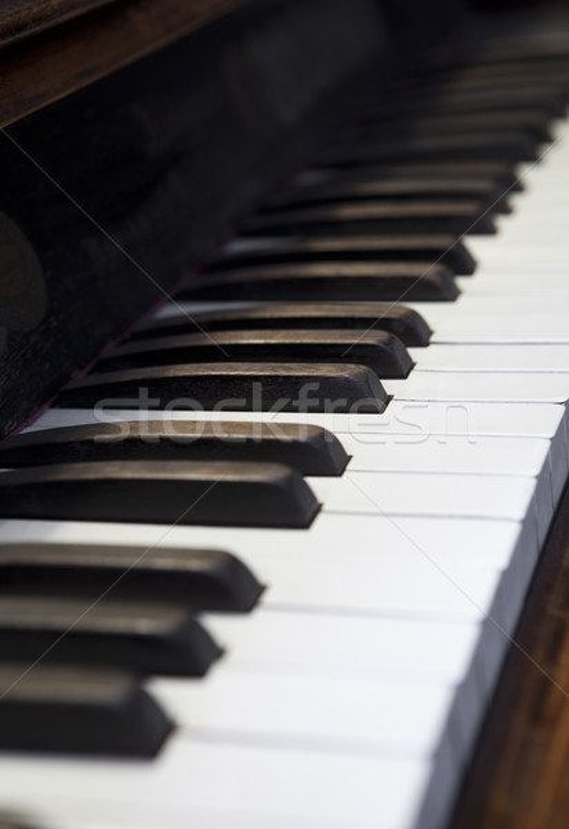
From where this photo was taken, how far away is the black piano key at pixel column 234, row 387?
42.1cm

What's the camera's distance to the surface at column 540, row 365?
42.8cm

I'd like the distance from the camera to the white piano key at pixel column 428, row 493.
37.5cm

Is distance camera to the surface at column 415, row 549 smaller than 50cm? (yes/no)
yes

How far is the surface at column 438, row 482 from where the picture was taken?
37.8cm

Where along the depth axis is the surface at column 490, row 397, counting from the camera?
41.4cm

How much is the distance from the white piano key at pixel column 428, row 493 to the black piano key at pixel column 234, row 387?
6.8cm

